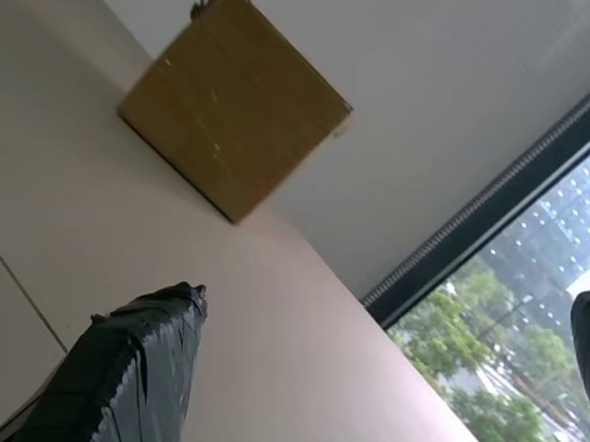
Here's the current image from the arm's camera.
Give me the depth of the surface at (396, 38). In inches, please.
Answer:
about 33.1 in
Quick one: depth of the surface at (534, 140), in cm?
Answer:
about 86.9 cm
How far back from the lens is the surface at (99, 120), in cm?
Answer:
about 48.7 cm
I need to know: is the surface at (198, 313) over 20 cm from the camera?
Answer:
no
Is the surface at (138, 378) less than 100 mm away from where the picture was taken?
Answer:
yes
